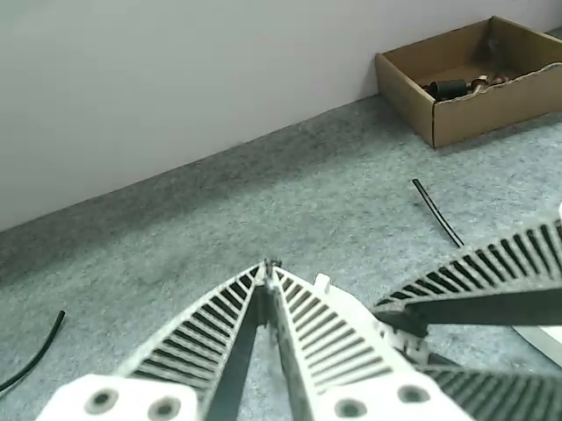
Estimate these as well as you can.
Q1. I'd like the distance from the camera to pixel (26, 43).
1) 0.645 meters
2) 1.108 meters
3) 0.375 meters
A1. 3

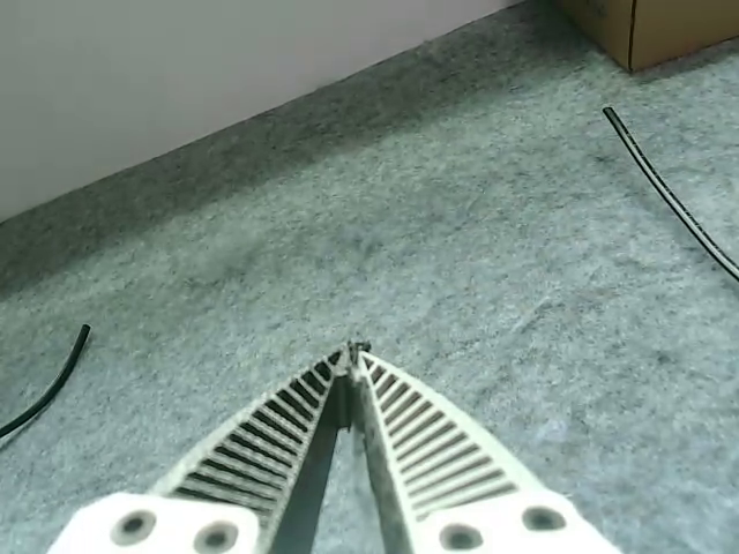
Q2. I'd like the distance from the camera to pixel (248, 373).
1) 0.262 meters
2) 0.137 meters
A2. 1

